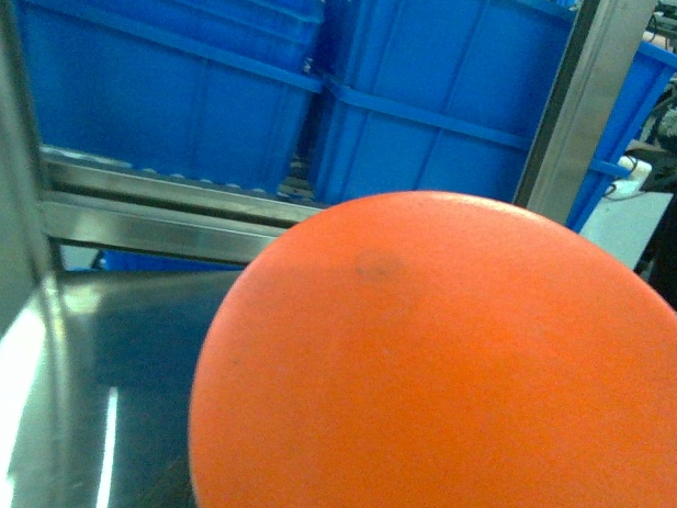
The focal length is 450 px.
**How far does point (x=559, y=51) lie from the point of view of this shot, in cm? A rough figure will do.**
56 centimeters.

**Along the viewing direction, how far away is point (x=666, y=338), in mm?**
70 millimeters.

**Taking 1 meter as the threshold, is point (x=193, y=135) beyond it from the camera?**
No.

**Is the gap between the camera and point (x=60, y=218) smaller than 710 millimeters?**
Yes.

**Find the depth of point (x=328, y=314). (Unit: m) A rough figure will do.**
0.07 meters.

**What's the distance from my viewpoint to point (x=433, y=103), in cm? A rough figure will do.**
57 centimeters.

